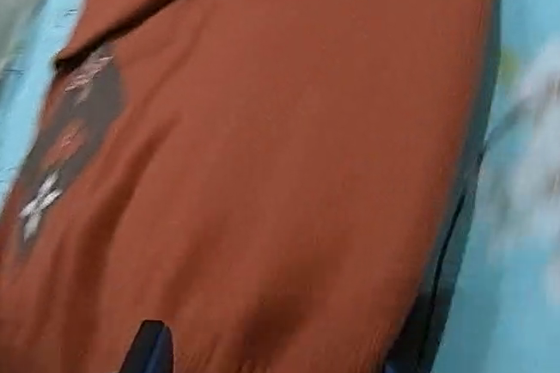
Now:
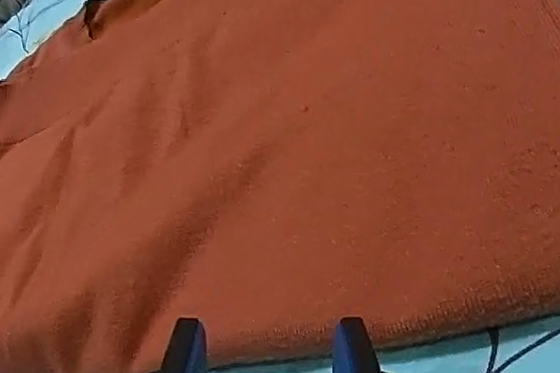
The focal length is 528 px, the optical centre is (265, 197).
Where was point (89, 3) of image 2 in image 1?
out of view
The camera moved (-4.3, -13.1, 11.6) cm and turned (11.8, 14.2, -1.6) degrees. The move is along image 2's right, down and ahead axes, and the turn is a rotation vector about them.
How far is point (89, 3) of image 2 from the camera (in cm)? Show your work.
Same point in image 1: out of view, so can't triangulate
Depth by eye ≈ 41.0 cm
